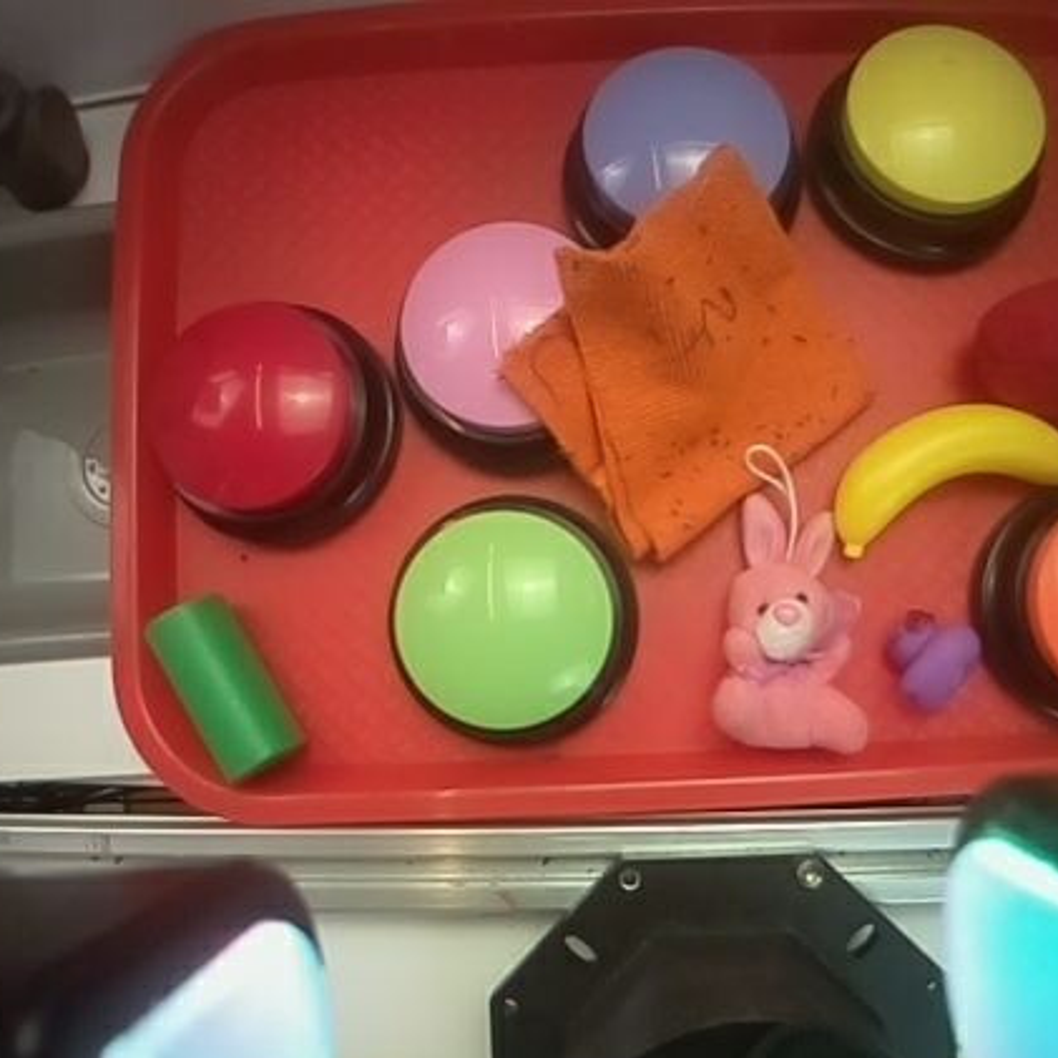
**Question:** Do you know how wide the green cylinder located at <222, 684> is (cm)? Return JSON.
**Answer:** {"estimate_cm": 2.9}

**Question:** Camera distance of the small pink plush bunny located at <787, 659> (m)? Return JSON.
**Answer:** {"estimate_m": 0.273}

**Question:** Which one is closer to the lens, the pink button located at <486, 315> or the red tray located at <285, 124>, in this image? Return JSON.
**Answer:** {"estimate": "pink button"}

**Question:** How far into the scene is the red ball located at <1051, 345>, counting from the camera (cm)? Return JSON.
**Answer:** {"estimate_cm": 27.3}

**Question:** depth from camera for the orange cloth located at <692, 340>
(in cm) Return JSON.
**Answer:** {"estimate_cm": 26.3}

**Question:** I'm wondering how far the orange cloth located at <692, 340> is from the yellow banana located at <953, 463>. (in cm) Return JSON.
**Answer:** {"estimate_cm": 10.1}

